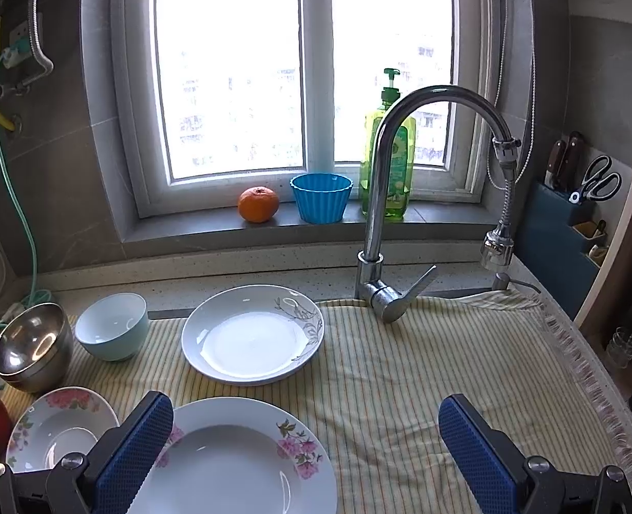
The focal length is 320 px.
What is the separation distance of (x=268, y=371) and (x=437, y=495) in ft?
0.76

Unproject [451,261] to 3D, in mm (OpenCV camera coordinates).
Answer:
(282, 3, 622)

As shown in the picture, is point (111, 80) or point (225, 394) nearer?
point (225, 394)

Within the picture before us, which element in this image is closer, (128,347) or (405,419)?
(405,419)

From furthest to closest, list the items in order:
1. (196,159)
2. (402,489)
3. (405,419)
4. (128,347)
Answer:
(196,159) > (128,347) > (405,419) > (402,489)

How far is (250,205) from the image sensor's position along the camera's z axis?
1.792 ft

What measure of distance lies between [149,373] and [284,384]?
173mm

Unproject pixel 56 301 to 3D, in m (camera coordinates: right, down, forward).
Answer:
(-0.548, 0.071, 0.501)

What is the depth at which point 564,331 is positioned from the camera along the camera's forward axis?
1.301 ft

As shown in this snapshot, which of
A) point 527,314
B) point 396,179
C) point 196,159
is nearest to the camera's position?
point 527,314

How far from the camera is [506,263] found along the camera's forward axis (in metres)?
0.40

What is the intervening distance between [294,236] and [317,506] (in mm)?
446

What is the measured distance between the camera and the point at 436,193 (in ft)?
2.22

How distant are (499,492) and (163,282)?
61.3cm

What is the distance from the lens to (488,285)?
0.56 metres

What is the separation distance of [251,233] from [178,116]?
29.9 cm

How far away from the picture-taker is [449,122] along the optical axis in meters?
0.66

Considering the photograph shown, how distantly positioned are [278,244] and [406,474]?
17.11 inches

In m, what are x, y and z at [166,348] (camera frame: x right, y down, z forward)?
(-0.200, 0.118, 0.378)

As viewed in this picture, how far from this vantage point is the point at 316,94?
55.9 cm

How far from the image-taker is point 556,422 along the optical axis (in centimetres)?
26.7

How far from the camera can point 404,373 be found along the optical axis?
35.1cm

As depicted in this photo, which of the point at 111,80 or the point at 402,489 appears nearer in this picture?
the point at 402,489
